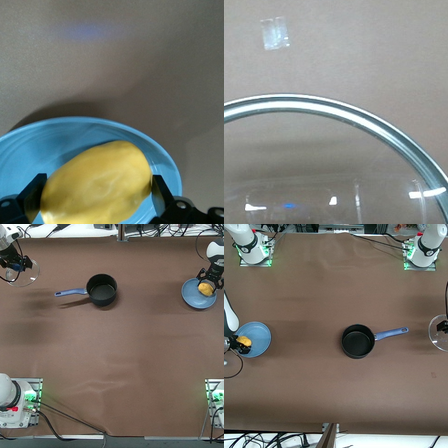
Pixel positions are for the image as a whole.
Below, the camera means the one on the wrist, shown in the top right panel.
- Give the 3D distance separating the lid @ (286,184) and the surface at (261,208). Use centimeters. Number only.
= 6.3
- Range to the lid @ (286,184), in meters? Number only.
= 0.330
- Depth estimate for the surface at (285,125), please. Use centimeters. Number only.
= 33.5
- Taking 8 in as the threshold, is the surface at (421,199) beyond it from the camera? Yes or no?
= Yes.
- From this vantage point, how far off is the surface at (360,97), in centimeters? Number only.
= 37.1
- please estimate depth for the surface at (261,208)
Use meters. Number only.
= 0.369
